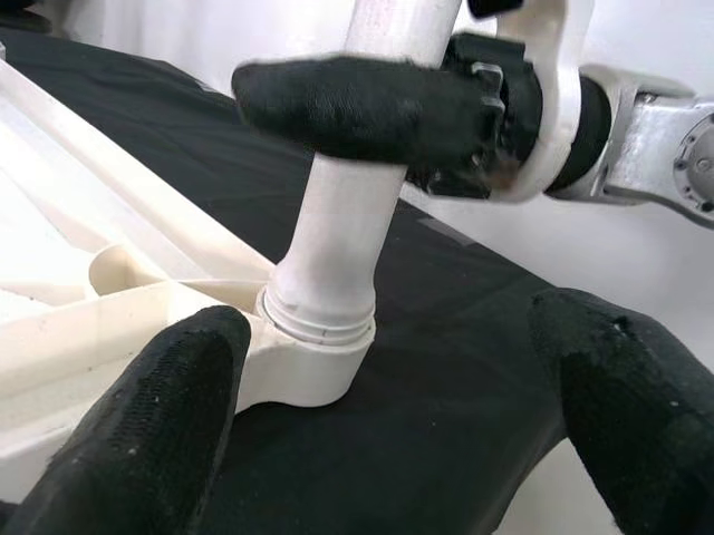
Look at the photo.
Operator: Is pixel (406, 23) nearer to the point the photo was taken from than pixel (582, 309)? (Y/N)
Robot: N
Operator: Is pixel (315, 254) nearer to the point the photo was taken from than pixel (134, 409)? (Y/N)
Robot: N
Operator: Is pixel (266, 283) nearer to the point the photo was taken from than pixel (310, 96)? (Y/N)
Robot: N
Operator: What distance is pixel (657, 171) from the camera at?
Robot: approximately 177 millimeters
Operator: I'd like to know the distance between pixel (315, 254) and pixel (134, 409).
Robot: approximately 122 millimeters
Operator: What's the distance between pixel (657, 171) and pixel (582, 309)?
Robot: approximately 126 millimeters
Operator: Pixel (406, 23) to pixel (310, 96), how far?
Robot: approximately 50 millimeters
